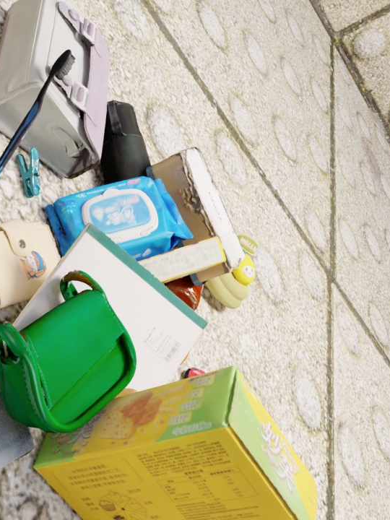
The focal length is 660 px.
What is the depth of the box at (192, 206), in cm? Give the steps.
Opposite edges: (172, 155), (222, 274)
Real span ≈ 16.8 cm
Apparent span = √((222 - 172)² + (274 - 155)²) = 129 px
Depth = focal length · real span / apparent span = 660 · 16.8 / 129 = 86.0 cm
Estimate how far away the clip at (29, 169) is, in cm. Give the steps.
Opposite edges: (19, 152), (30, 197)
Real span ≈ 5.3 cm
Apparent span = √((30 - 19)² + (197 - 152)²) = 46 px
Depth = focal length · real span / apparent span = 660 · 5.3 / 46 = 76.0 cm
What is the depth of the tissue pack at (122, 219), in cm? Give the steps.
Opposite edges: (56, 240), (176, 205)
Real span ≈ 14.4 cm
Apparent span = √((176 - 56)² + (240 - 205)²) = 125 px
Depth = focal length · real span / apparent span = 660 · 14.4 / 125 = 76.0 cm
